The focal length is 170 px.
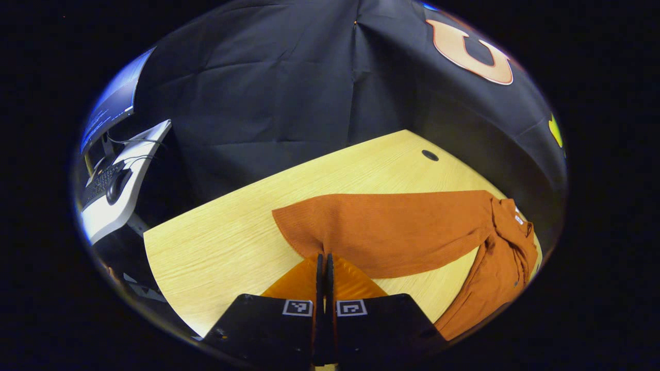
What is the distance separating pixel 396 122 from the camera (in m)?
0.536

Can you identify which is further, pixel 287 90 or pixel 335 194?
pixel 287 90

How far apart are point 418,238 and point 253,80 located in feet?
2.043

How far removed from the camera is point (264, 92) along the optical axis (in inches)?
16.53

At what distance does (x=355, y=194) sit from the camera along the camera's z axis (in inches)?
9.36

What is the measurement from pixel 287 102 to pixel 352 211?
1.555 feet

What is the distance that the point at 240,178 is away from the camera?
59.5 cm

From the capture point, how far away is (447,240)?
17.9 centimetres

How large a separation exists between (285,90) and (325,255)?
1.784ft

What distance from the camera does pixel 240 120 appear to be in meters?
0.455

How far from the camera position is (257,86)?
398mm

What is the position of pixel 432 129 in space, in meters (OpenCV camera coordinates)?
(0.351, -0.229, 0.439)

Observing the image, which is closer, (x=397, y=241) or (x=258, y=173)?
(x=397, y=241)

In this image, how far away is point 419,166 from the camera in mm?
337

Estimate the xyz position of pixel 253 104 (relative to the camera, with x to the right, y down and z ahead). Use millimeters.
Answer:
(-245, -317, 437)

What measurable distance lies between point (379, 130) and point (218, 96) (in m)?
0.610

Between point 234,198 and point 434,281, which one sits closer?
point 434,281
